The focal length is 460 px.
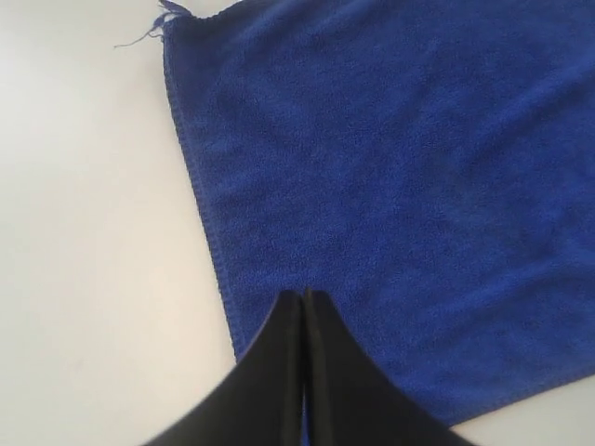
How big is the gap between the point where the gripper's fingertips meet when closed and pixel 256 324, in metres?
0.150

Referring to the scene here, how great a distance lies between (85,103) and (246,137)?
11.1 cm

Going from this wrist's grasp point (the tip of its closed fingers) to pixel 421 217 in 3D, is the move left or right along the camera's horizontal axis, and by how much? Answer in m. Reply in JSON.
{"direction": "right", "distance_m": 0.072}

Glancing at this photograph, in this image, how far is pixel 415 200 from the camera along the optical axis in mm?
272

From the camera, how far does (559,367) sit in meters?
0.248

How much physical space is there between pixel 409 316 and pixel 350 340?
18.0cm

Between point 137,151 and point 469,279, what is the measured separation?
21.5 centimetres

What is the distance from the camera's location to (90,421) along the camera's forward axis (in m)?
0.259

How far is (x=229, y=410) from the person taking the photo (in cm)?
6.8

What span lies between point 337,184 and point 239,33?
12.1 cm

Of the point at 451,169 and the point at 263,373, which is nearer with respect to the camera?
the point at 263,373

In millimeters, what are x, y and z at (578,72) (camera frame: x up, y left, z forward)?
(79, -173, 282)

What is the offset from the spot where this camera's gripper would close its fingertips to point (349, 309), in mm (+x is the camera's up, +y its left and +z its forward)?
(-29, -29, 141)

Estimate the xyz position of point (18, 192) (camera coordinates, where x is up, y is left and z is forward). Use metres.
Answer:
(0.006, 0.176, 0.293)

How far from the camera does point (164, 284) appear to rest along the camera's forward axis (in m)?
0.273

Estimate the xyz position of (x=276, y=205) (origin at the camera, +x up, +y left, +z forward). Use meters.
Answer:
(-0.002, 0.012, 0.276)

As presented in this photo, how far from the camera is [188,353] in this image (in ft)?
0.863

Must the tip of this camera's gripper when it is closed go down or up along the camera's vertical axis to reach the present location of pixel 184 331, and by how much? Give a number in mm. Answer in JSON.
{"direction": "down", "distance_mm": 43}

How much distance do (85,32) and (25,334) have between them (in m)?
0.199

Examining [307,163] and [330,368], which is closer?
[330,368]

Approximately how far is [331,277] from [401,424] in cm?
20.2

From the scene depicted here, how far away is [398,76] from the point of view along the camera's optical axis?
0.290m

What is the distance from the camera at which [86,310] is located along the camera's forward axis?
0.272 metres

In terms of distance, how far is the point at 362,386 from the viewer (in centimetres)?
7.4
